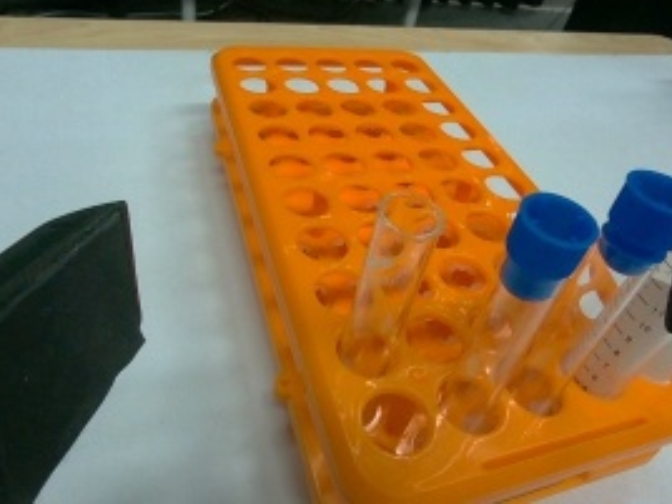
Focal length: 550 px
The object referred to as the blue cap located at column 552, row 234 is roughly 2 centimetres long.
The camera depth at the test tube located at column 399, row 259 is 13 centimetres.
